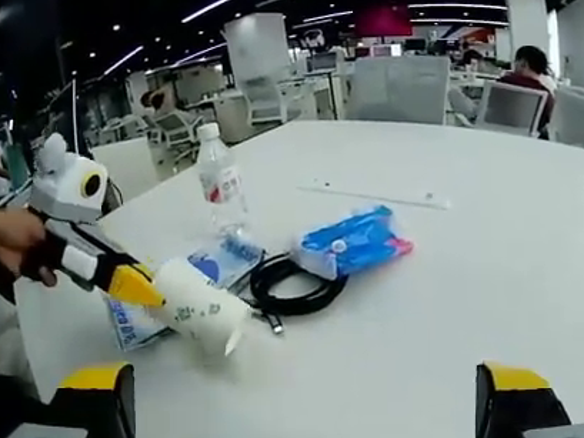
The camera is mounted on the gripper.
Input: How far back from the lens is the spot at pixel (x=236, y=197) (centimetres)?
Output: Estimated at 45.6cm.
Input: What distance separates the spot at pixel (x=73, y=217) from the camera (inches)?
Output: 9.3in from the camera.
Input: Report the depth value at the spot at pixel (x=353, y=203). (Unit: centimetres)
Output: Estimated at 51.9cm.
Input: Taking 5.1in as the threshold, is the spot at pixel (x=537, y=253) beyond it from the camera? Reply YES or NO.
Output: YES
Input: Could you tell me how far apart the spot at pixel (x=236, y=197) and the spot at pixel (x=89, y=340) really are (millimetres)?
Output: About 303mm apart.
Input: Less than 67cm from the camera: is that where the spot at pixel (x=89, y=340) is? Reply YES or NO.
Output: YES
